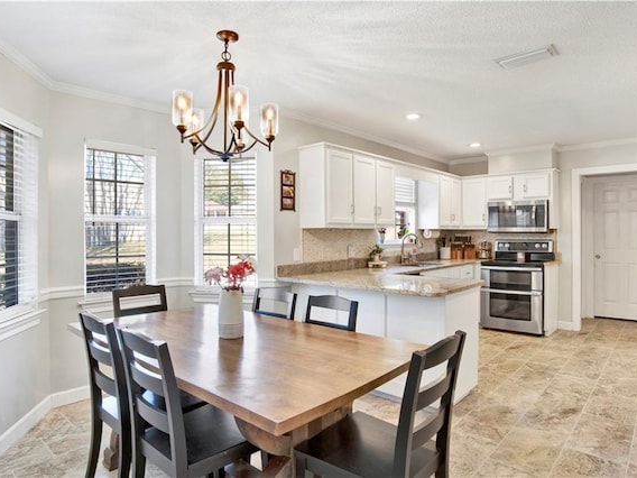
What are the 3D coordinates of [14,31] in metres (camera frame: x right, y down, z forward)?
(-1.78, -1.21, 2.36)

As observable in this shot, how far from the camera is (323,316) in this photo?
3.74 metres

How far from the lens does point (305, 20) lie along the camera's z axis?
2.23 meters

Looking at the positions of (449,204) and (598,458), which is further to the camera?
(449,204)

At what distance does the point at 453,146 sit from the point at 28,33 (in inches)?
190

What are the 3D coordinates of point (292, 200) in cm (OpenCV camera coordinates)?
(-26, -38, 401)

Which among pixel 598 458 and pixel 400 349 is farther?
pixel 598 458

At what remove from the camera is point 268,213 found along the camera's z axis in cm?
383

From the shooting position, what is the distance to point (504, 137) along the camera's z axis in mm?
5085

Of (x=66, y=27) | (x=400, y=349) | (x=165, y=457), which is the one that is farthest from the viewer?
(x=66, y=27)

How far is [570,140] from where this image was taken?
17.2ft

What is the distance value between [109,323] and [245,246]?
2250 mm

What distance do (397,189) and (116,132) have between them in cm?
357

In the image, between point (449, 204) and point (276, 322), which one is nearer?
point (276, 322)

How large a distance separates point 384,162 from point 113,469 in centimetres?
371

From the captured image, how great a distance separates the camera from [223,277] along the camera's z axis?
2129 mm

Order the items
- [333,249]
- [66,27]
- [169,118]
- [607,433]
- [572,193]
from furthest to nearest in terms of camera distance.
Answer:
[572,193] → [333,249] → [169,118] → [607,433] → [66,27]

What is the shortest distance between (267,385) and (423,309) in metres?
1.87

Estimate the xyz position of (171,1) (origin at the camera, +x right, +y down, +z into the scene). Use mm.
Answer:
(-742, -1193, 2045)

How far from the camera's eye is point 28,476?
2246 mm

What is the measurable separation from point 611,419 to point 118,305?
11.6 feet

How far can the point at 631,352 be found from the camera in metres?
4.56

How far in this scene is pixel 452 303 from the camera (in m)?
3.04
